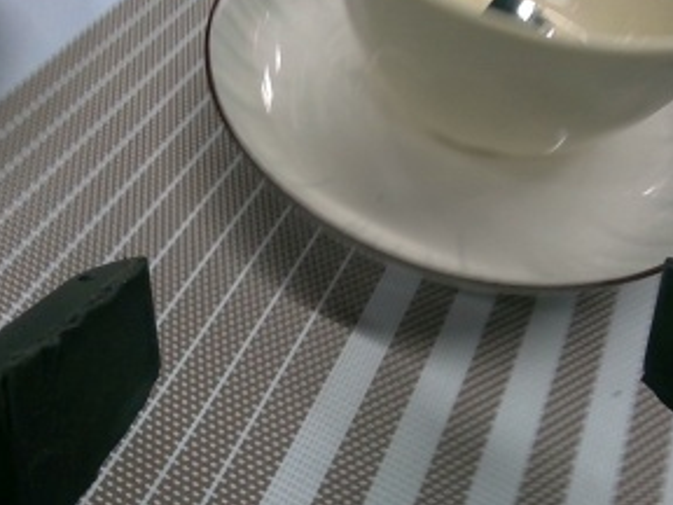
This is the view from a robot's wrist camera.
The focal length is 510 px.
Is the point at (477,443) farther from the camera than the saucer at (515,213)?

no

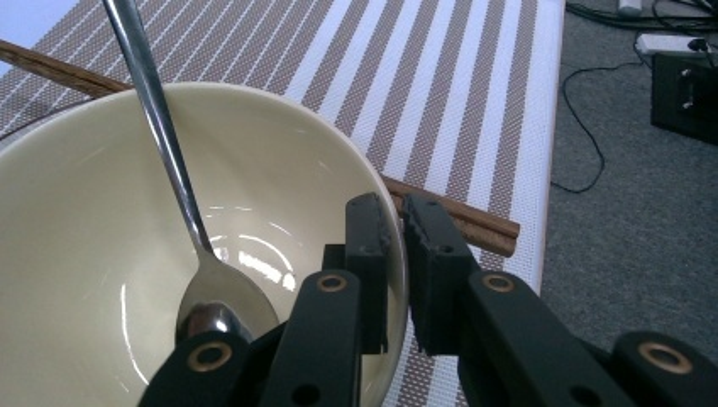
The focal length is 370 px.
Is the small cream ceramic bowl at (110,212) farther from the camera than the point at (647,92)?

no

